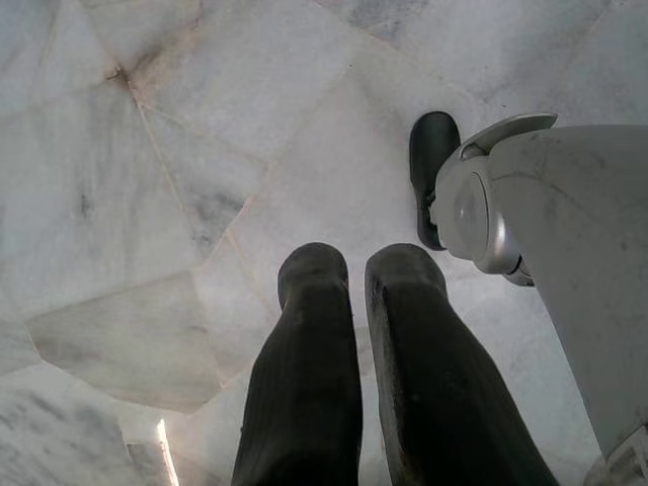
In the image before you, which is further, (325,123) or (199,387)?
(199,387)

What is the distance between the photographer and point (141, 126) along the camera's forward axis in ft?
1.979

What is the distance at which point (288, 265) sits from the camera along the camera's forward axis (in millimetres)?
102

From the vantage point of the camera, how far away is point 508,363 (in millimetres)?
634

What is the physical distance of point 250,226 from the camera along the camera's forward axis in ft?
2.049

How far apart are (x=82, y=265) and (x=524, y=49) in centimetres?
73.1

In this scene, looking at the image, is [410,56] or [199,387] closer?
[410,56]

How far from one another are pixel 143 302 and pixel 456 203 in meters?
0.548

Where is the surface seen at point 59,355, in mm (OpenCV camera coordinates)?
(-461, 195, 706)

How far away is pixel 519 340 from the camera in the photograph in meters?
0.623

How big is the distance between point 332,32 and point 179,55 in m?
0.220

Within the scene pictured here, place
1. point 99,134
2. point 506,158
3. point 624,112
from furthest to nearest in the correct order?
1. point 99,134
2. point 624,112
3. point 506,158

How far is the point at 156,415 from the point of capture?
704mm

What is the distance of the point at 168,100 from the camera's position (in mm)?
586

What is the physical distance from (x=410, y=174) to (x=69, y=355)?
64.6 cm

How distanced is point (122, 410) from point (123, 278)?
24.0 centimetres

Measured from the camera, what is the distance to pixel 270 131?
23.51 inches

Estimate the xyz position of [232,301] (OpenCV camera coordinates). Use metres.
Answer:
(-0.148, 0.092, 0.650)

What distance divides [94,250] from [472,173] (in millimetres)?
609

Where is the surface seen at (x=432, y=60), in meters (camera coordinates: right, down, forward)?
(0.143, -0.246, 0.550)

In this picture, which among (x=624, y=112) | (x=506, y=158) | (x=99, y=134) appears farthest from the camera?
(x=99, y=134)

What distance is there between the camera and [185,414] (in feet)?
2.288
